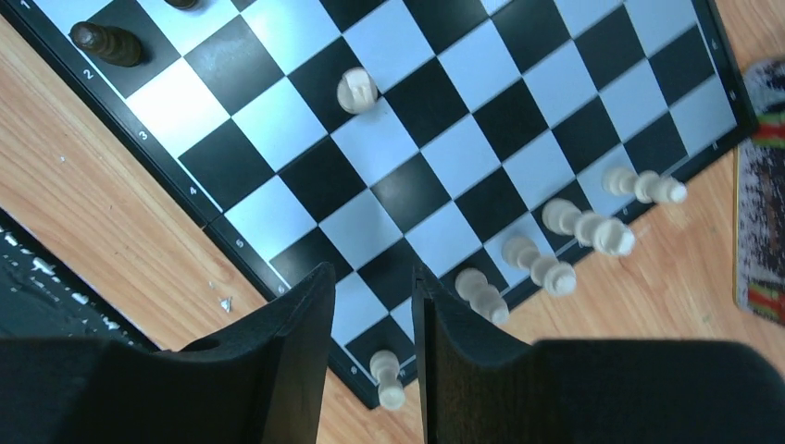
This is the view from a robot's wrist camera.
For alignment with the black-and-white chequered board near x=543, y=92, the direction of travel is right.
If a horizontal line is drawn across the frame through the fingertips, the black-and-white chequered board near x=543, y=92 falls above it.
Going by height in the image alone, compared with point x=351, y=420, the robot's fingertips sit higher.
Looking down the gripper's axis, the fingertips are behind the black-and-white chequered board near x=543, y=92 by 98 millimetres.
